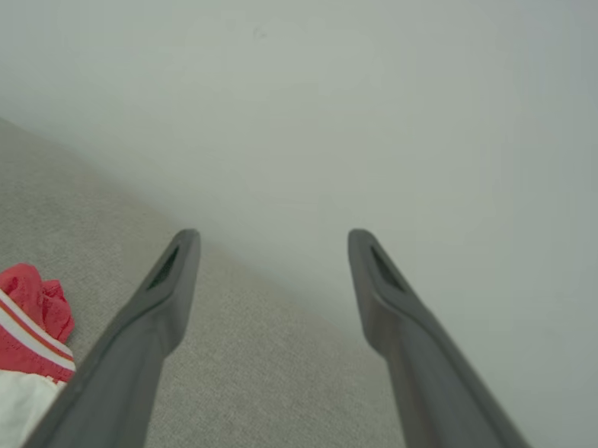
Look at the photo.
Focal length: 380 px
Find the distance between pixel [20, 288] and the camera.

Looks like 0.246 meters.

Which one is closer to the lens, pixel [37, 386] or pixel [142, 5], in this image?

Pretty sure it's pixel [37, 386].

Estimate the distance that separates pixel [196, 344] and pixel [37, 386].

It comes to 0.134 meters.

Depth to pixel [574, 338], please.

Approximately 0.515 meters.

